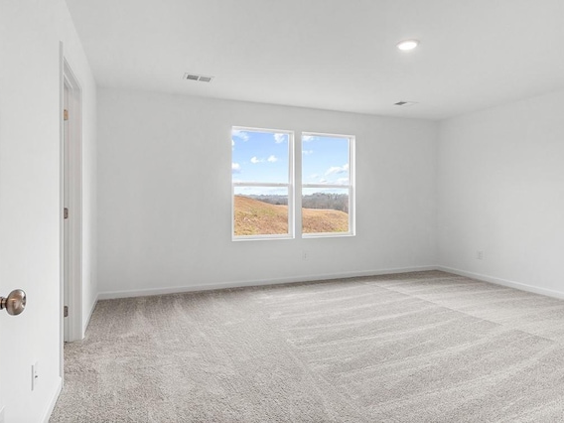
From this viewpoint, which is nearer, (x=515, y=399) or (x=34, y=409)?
(x=34, y=409)

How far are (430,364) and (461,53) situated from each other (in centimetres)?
268

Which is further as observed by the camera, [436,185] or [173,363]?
[436,185]

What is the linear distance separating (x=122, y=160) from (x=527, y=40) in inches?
165

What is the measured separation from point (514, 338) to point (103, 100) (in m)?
4.84

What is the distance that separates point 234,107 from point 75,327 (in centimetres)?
318

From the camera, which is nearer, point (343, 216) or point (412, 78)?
point (412, 78)

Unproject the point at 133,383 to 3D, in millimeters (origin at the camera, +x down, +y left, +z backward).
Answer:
(1099, 948, -2343)

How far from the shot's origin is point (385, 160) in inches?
233

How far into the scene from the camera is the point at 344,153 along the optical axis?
5760 mm

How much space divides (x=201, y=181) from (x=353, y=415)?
3411mm

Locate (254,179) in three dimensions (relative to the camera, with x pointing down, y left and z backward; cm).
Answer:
(-45, 38, -511)

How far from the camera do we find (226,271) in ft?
16.1

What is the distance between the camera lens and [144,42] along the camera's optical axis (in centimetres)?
309

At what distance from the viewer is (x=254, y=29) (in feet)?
9.47

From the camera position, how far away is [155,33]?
9.65 ft

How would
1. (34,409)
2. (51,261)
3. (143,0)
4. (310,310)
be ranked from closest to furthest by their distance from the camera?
(34,409) → (51,261) → (143,0) → (310,310)

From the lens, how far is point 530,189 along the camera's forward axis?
4893mm

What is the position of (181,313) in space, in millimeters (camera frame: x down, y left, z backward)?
(1054, 1045, -3813)

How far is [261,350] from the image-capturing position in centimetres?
292

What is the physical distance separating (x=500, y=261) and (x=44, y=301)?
18.0 ft

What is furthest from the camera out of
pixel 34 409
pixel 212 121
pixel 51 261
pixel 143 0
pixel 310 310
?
pixel 212 121

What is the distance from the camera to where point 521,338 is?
3239mm
